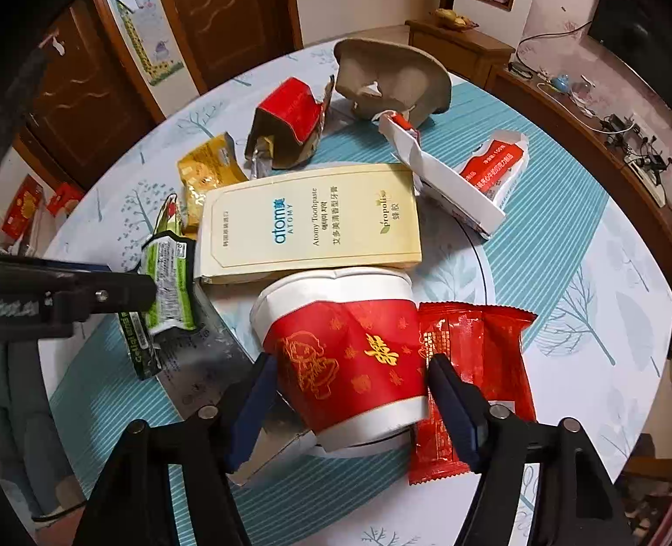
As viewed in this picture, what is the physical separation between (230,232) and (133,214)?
16.1cm

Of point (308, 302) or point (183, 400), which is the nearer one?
point (308, 302)

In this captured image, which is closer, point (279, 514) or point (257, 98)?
point (279, 514)

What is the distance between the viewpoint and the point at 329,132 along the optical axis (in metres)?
0.196

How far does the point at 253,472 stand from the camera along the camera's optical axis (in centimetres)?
10.1

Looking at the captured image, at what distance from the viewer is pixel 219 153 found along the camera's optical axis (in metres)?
0.163

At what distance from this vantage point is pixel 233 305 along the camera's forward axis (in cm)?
13.5

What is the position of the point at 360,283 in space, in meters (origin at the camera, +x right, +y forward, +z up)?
(0.010, 0.109, -0.004)

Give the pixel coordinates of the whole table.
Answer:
(602, 277)

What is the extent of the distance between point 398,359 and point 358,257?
4.4cm

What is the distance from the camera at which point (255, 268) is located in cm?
10.8

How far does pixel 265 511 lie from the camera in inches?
4.11

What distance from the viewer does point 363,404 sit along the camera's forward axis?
0.086m

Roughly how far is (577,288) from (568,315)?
2.6 cm

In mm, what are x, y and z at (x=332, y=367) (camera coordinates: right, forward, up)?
(-1, 92, -34)

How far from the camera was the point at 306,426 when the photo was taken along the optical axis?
0.358 ft

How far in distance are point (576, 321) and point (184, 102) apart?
2211 millimetres

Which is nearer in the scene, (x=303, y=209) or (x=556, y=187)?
(x=303, y=209)
